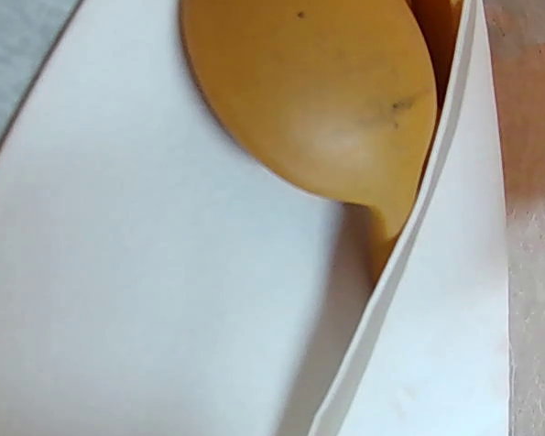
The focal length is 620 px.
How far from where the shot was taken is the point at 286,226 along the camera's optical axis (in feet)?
0.300

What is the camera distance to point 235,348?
0.276 ft

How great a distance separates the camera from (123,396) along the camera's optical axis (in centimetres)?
7.1

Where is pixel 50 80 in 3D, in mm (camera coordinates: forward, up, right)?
(63, 15, -24)

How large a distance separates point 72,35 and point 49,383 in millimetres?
39

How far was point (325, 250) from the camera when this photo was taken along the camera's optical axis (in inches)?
3.88

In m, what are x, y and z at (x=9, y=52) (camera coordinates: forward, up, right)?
(0.059, 0.018, -0.027)

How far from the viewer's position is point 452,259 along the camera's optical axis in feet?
0.382

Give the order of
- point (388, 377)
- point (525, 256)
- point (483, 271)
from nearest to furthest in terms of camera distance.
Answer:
point (388, 377) → point (483, 271) → point (525, 256)

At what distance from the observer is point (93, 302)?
0.068m

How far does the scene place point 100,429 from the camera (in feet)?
0.223

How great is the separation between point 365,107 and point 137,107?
29mm

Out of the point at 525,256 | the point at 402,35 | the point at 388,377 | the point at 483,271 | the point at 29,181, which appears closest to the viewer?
the point at 29,181

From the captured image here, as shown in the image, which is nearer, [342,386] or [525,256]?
[342,386]

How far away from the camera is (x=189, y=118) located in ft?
0.253

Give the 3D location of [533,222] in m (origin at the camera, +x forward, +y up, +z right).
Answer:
(0.176, 0.000, 0.080)

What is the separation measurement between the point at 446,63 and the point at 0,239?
2.97 inches

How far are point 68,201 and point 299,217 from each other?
1.53 inches

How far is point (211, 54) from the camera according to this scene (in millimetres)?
73

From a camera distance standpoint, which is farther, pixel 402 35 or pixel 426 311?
pixel 426 311

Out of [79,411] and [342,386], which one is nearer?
[79,411]

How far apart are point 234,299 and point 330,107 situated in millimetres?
29

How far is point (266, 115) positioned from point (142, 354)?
3.3 cm
